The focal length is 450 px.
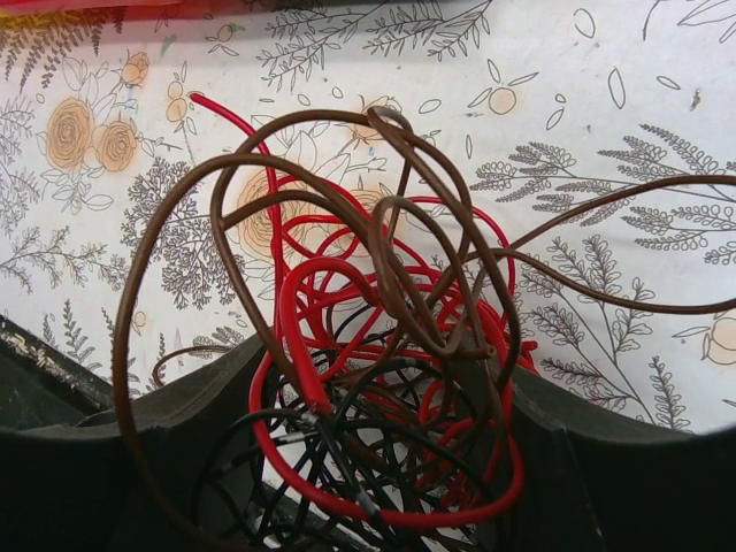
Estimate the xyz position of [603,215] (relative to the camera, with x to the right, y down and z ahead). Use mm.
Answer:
(73, -20, 140)

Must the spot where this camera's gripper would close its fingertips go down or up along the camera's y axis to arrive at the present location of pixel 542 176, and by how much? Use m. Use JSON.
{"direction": "up", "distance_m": 0.053}

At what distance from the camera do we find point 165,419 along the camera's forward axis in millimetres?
74

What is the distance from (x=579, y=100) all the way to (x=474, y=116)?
3.3cm

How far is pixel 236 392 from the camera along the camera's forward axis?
0.10 m

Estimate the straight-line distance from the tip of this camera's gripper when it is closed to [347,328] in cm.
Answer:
2.5

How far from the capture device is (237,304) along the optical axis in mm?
195

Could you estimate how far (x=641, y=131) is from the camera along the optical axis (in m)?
0.14

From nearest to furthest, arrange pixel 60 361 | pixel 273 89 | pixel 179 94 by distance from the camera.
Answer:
pixel 273 89
pixel 179 94
pixel 60 361

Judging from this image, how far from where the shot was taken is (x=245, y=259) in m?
0.19

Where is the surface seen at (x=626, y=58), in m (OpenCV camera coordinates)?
(0.080, -0.069, 0.139)

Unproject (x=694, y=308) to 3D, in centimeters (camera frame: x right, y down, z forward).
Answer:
(9.4, 0.8, 12.9)

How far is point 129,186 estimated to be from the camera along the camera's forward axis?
225 millimetres

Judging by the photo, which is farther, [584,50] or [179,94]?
[179,94]

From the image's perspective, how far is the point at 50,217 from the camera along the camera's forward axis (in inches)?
9.83

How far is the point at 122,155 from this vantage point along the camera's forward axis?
0.23 metres

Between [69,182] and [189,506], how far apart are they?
234 mm

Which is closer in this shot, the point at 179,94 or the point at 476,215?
the point at 476,215

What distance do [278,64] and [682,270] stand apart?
0.554 feet

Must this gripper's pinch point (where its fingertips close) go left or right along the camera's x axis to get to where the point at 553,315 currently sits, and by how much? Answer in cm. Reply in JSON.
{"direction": "right", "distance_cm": 6.1}

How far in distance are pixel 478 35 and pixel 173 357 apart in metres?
0.18

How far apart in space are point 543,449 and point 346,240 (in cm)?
11.9

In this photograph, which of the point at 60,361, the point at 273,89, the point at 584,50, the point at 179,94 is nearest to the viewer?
the point at 584,50

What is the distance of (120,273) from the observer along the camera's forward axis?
0.23 meters

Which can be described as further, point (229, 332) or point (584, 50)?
point (229, 332)

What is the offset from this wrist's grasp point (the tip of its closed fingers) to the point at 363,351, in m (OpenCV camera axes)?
(0.000, 0.005, 0.008)

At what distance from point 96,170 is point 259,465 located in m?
0.19
